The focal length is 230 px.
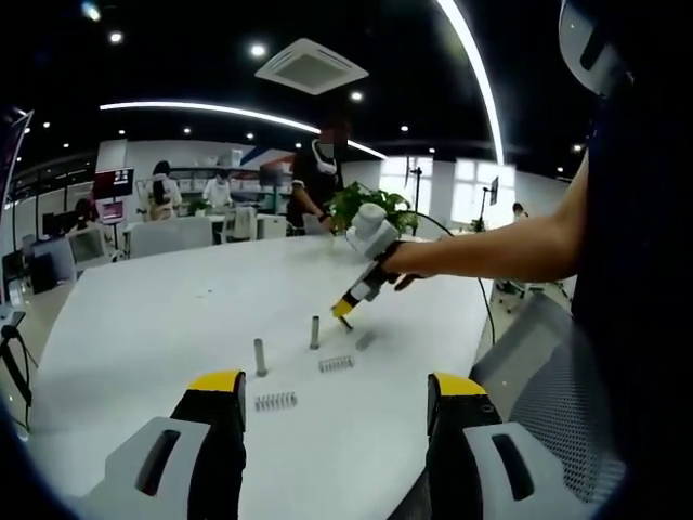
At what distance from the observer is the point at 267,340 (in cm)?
37.1

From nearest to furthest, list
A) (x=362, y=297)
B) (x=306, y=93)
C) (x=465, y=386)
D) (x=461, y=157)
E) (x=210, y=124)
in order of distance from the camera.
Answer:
1. (x=465, y=386)
2. (x=362, y=297)
3. (x=306, y=93)
4. (x=210, y=124)
5. (x=461, y=157)

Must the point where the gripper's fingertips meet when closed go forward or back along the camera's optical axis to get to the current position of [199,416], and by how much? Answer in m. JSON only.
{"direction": "back", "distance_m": 0.057}

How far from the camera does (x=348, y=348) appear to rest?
0.374 meters

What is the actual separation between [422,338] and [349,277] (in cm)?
37.2

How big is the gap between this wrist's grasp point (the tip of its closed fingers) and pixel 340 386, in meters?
0.197

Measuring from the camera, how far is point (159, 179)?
1751 millimetres

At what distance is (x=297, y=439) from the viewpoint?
0.192 metres

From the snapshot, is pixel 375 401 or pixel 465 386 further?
pixel 375 401

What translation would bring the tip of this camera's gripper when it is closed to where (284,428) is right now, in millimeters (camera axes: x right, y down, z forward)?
(-69, 118, 89)

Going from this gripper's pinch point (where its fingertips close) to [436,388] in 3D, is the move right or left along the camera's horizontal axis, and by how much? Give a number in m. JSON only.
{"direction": "right", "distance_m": 0.039}

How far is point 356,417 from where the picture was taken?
230 millimetres

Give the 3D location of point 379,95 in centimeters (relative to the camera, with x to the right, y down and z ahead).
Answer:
(58.9, -279.1, 289.6)

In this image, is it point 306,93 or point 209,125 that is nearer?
point 306,93

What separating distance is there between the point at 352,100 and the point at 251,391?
4196 mm

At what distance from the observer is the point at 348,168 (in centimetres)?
575.9

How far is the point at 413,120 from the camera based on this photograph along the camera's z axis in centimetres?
357.5

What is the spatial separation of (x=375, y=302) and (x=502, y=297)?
3351mm

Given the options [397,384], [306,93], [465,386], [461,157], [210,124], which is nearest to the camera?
[465,386]

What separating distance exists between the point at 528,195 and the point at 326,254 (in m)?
5.031

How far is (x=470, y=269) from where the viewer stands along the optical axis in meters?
0.277

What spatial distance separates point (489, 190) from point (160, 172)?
416.8 centimetres

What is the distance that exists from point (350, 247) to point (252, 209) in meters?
2.067

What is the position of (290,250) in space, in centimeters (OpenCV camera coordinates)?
(-25.3, -8.8, 109.1)

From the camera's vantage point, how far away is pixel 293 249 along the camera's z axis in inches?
44.01

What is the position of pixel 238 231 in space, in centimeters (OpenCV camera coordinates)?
(-136.9, -49.5, 277.0)

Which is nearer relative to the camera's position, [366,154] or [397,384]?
[397,384]
